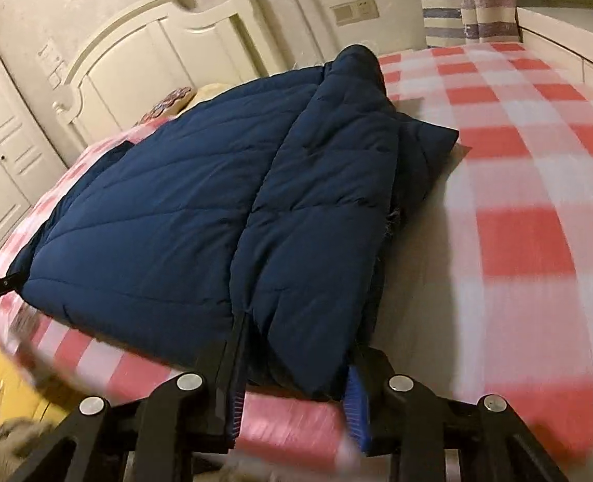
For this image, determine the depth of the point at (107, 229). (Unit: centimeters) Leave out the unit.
21.3
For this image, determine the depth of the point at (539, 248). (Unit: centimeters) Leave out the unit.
14.0
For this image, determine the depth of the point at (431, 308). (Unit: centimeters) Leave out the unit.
14.6
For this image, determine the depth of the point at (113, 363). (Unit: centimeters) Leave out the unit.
20.3
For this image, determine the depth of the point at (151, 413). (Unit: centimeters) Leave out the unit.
6.3
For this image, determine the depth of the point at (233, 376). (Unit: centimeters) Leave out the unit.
8.3
